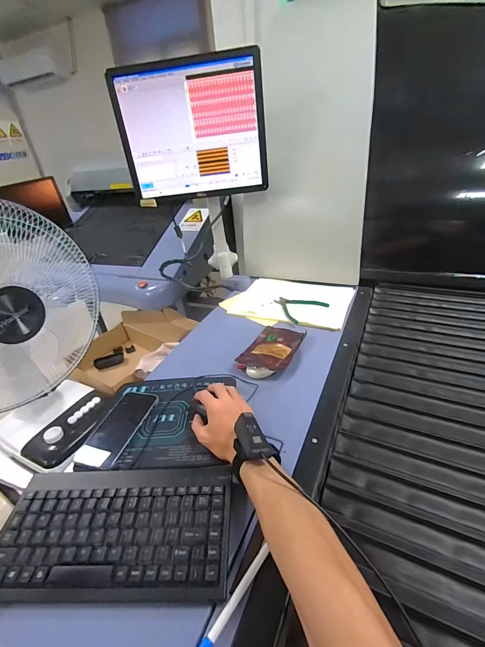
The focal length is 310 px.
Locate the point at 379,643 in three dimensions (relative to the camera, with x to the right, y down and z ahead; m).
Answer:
(0.088, 0.205, 0.196)

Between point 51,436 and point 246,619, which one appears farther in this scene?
point 51,436

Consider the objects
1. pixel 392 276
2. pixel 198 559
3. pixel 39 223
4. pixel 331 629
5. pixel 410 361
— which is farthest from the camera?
pixel 392 276

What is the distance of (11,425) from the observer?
859 millimetres

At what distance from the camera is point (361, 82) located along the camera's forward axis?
0.792 m

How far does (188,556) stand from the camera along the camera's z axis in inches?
13.69

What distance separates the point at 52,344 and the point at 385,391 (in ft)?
2.699

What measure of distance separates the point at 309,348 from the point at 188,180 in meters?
0.557

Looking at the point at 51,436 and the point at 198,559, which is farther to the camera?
the point at 51,436

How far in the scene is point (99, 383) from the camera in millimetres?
1098

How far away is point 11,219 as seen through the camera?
0.702 m

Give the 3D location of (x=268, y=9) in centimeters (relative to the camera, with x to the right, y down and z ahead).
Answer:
(11.5, -137.0, 136.1)

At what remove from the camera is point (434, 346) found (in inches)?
27.45

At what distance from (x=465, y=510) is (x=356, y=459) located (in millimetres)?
138

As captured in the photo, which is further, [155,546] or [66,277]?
[66,277]

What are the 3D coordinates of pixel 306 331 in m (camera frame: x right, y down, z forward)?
(0.154, 0.020, 0.738)

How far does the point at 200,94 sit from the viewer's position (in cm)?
75.1

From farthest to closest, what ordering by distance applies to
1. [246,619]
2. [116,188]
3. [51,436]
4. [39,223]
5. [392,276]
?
1. [116,188]
2. [392,276]
3. [51,436]
4. [39,223]
5. [246,619]

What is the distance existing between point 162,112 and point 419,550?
975 millimetres

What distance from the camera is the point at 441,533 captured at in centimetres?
36.9

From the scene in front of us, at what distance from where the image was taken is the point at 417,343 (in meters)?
0.708

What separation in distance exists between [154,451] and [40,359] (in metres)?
0.523

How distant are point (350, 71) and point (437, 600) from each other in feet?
3.490
